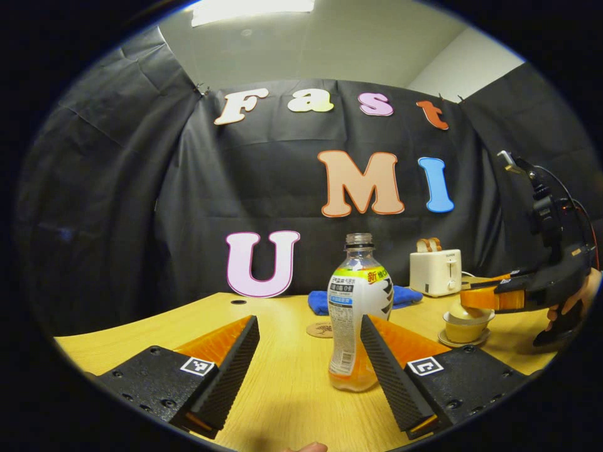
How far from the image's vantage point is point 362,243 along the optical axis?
0.18 meters

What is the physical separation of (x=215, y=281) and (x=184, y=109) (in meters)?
1.00

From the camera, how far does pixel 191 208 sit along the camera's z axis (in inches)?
28.75

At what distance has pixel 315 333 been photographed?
32.6 centimetres

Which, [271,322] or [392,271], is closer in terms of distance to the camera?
[271,322]

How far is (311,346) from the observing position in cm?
26.9

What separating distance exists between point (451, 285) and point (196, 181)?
3.312 feet

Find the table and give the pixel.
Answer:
(285,388)

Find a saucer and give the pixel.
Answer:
(461, 342)

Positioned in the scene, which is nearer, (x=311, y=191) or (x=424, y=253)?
(x=424, y=253)

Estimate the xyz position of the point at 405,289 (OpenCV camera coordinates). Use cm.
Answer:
(28.6, 19.9, 47.4)

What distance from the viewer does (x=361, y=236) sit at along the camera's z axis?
18.0 cm

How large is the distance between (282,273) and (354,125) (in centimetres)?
77.8

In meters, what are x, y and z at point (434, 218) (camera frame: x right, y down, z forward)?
(0.557, -0.041, 0.710)

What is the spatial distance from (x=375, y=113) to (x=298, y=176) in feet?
1.85

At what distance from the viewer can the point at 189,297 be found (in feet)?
2.25

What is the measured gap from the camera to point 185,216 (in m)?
0.72

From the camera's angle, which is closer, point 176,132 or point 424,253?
point 424,253

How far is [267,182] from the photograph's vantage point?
768mm
